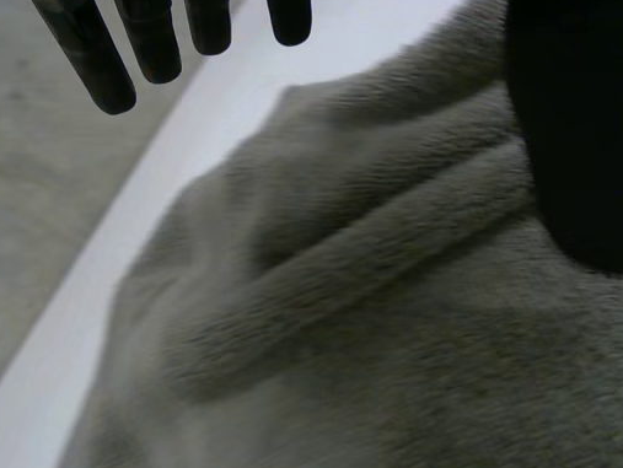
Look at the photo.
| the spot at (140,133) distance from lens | 62 centimeters |
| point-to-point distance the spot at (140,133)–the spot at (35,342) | 29 centimeters |
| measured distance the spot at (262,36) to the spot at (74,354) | 39 centimeters |
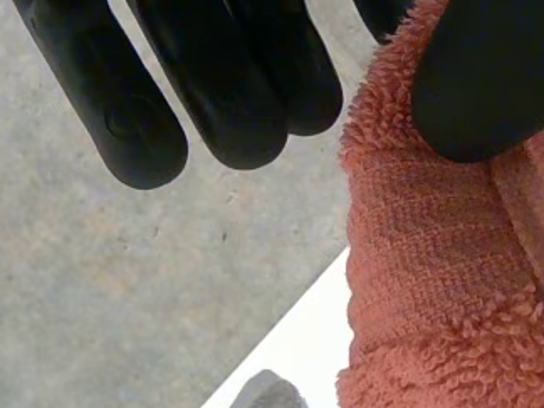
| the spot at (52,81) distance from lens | 62 centimeters |
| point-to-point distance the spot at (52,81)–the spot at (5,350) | 25 centimeters |
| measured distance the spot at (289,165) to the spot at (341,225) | 8 centimeters |
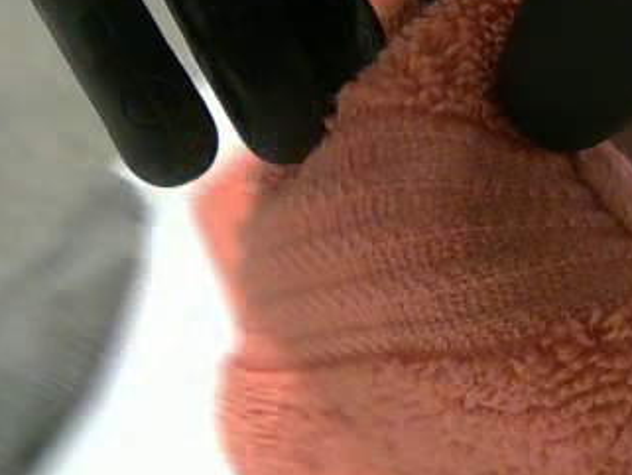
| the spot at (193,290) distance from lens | 35 centimeters |
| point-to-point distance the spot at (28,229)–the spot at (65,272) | 27 centimeters |
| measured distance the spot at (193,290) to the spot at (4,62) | 37 centimeters |
